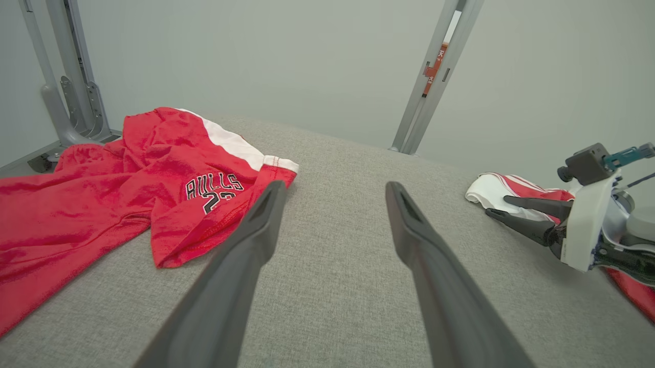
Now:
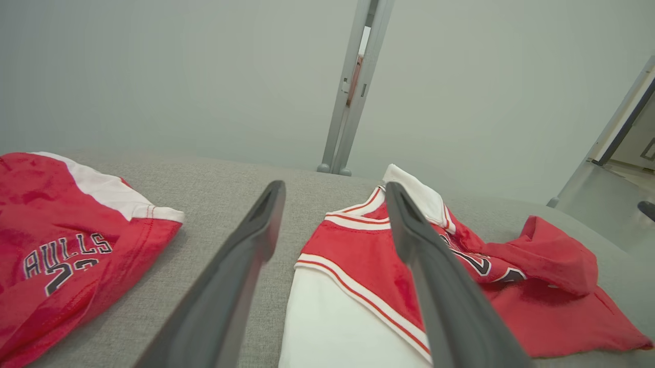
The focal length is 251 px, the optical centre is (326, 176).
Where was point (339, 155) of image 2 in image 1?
[411, 139]
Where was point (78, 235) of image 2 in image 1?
[219, 173]
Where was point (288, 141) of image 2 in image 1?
[362, 121]
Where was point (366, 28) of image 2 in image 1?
[456, 13]
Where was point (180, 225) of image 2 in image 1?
[295, 175]
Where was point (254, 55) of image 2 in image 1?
[342, 36]
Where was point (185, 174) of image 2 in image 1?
[285, 139]
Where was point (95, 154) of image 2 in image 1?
[213, 116]
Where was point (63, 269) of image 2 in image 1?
[213, 196]
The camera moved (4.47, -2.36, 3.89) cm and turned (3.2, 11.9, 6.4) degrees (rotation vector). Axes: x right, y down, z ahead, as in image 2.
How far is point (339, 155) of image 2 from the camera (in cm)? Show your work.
Same point in image 1: (411, 139)
Lens distortion: small
Without the rotation = (411, 139) rotated by (-3.2, -11.9, -6.4) degrees = (352, 149)
Parallax in x = 352 - 339 = 13 px
Pixels from centre = 352 - 326 = 26 px
Depth = (focal length * move right - pixels from centre * move ahead) / parallax = (251 * 4.47 - 26 * 3.89) / 13 = (1121.97 - 101.14) / 13 = 1020.83 / 13 = 78.5 cm
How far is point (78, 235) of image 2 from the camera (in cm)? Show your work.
Same point in image 1: (219, 173)
Lens distortion: too large to triangulate
Depth by eye ≈ 20.8 cm
